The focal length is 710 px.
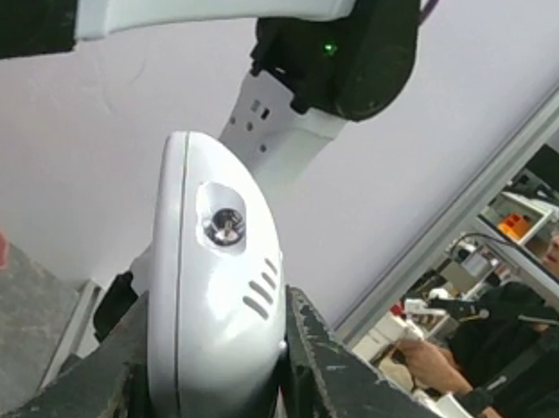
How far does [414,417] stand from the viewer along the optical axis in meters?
0.082

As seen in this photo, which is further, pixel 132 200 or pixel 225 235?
pixel 132 200

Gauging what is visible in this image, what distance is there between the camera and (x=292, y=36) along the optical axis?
0.457m

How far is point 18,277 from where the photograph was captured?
29.25 inches

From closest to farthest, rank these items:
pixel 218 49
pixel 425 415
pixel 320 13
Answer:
1. pixel 425 415
2. pixel 320 13
3. pixel 218 49

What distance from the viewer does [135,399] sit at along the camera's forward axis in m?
0.092

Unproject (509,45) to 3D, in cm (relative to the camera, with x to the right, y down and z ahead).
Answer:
(27.1, -19.4, 85.2)

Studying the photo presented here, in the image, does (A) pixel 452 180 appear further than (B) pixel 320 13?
Yes

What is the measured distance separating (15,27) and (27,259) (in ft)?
1.877

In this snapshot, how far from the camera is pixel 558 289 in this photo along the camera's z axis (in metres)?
1.059

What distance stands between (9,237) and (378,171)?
0.454 m

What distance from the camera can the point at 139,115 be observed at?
826 millimetres

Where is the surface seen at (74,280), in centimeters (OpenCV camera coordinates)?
(-25.5, 8.9, 85.9)

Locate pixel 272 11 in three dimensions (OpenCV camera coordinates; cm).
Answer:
(-0.4, -10.9, 38.8)

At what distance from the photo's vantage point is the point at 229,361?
9.8 cm

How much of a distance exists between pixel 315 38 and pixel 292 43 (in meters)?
0.021

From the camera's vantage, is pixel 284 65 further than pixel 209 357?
Yes

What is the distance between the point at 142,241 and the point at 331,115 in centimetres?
45.7

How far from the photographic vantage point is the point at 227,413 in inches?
4.02

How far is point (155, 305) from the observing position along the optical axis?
0.097 meters

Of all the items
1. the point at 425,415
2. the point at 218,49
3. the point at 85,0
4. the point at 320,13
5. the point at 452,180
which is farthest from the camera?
the point at 452,180
